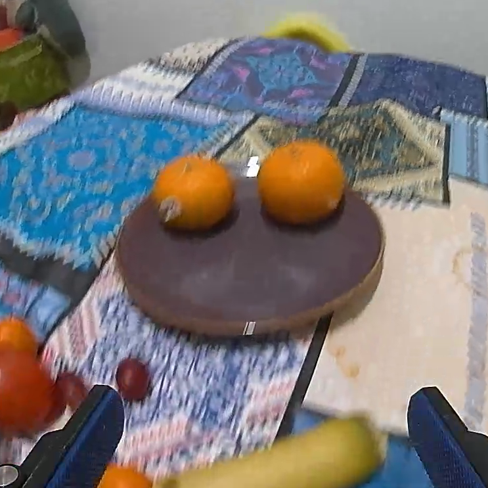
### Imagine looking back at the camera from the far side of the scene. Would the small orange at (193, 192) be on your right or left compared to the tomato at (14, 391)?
left

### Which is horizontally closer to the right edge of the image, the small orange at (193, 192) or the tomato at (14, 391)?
the small orange

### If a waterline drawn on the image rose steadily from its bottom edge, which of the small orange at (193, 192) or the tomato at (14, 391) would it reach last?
the small orange

